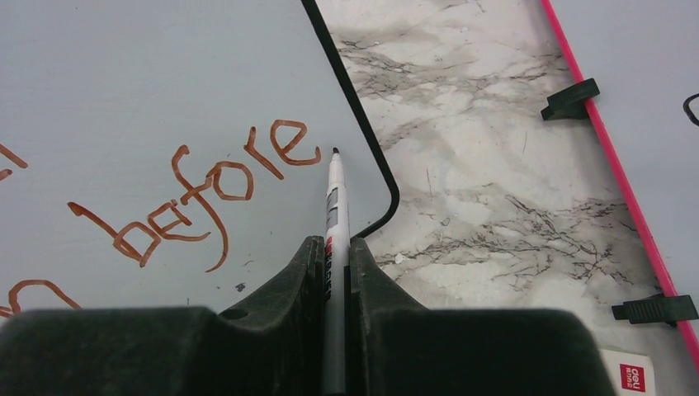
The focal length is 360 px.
Say whether the spot at (132, 302) sits closer to the lens than the spot at (126, 137) does.
No
the camera and the spot at (497, 358) less than 0.01 m apart?
No
Next: the spot at (563, 236) or the spot at (85, 280), which is closer to the camera?
The spot at (85, 280)
Tell me how far into the scene the spot at (669, 234) sits, measured from the camera. Round it.
0.21 m
How far off is the spot at (143, 196) from whoever took this picture? Round it.
0.17 m
